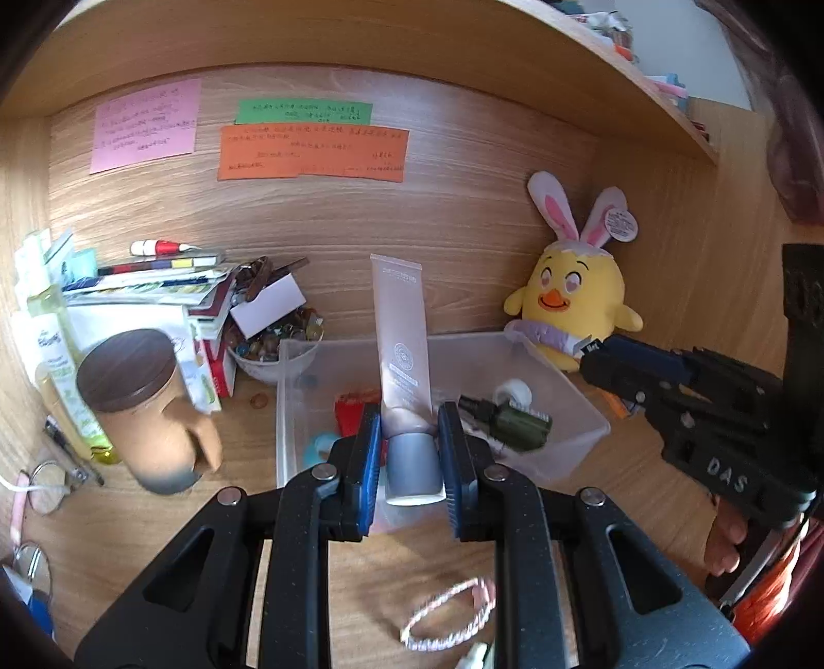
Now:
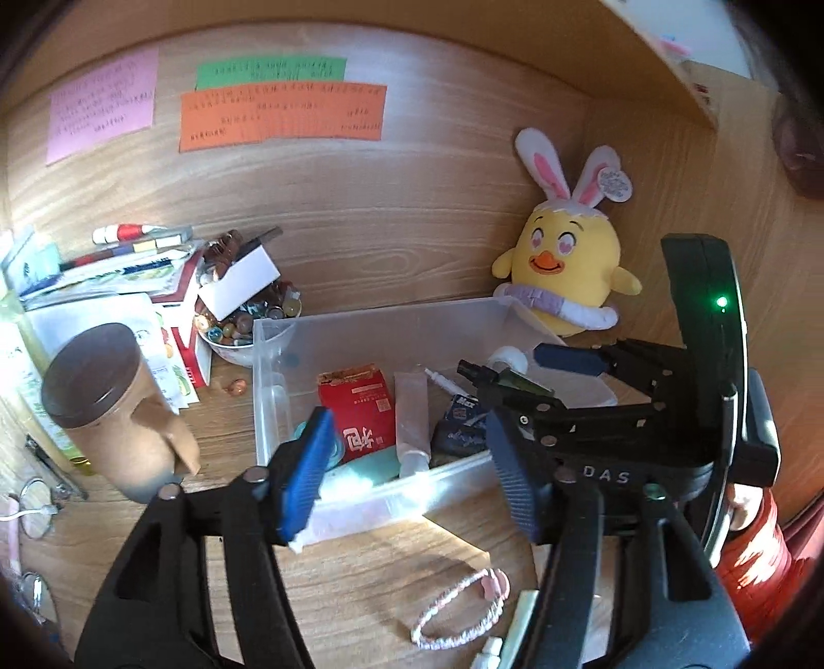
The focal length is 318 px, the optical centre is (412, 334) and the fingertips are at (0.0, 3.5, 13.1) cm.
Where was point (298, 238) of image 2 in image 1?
[324, 268]
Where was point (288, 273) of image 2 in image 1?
[313, 301]
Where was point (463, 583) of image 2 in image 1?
[454, 589]
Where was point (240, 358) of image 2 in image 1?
[263, 374]
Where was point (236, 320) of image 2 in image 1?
[263, 339]
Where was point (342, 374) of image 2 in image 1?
[358, 395]
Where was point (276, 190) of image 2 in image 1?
[306, 222]
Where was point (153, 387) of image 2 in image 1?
[184, 390]
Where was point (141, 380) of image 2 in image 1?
[175, 380]
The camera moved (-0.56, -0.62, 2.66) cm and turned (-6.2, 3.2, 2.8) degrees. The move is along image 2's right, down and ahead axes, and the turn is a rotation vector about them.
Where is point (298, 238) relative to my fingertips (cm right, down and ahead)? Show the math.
Same point in image 1: (324, 268)
Lens distortion: small
With the camera's turn undone = (324, 268) rotated by (6.2, -3.2, -2.8) degrees = (298, 235)
Disparity in y = 235 − 238 = -3 px, too small to triangulate
Estimated depth ≈ 31.7 cm
Right of the camera ≈ -12.2 cm
Down from the camera ≈ -10.4 cm
Offset = (right, down, depth) − fingertips = (-12.2, -10.4, 31.7) − (0.0, 3.5, 13.1) = (-12.2, -13.9, 18.6) cm
Would closing now pinch that exact spot? no
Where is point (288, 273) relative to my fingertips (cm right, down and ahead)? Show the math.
Same point in image 1: (313, 301)
Lens distortion: small
With the camera's turn undone = (313, 301) rotated by (6.2, -3.2, -2.8) degrees = (289, 270)
Disparity in y = 270 − 273 = -3 px, too small to triangulate
Estimated depth ≈ 33.4 cm
Right of the camera ≈ -13.9 cm
Down from the camera ≈ -6.8 cm
Offset = (right, down, depth) − fingertips = (-13.9, -6.8, 33.4) − (0.0, 3.5, 13.1) = (-13.9, -10.3, 20.3) cm
Would closing now pinch that exact spot? no
